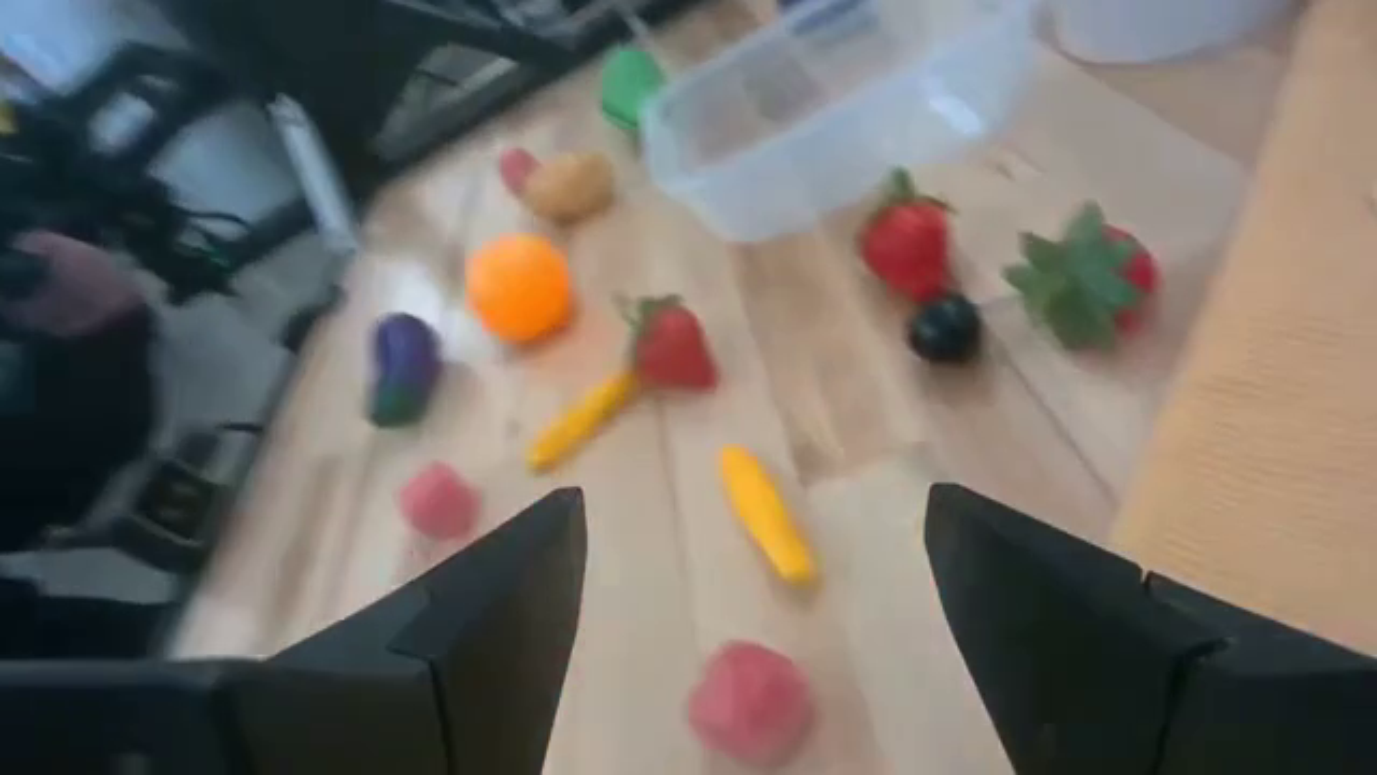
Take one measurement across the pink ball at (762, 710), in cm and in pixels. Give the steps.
Real span ≈ 3.0 cm
Edge pixels: (702, 680), (806, 732)
Apparent span = √((806 − 702)² + (732 − 680)²) = 116 px
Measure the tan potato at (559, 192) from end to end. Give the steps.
Real span ≈ 5.7 cm
Edge pixels: (529, 208), (610, 168)
Apparent span = √((610 − 529)² + (208 − 168)²) = 90 px
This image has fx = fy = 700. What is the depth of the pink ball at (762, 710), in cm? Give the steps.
Distance = focal length × real span ÷ apparent span = 700 × 3.0 ÷ 116 = 18.1 cm
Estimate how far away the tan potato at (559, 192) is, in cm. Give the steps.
Distance = focal length × real span ÷ apparent span = 700 × 5.7 ÷ 90 = 44.3 cm
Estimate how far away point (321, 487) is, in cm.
37.4
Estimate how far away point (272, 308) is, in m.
0.607
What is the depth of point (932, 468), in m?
0.215
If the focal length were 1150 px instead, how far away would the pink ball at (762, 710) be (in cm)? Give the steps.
Distance = focal length × real span ÷ apparent span = 1150 × 3.0 ÷ 116 = 29.7 cm
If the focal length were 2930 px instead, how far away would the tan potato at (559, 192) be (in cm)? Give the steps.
Distance = focal length × real span ÷ apparent span = 2930 × 5.7 ÷ 90 = 185.6 cm
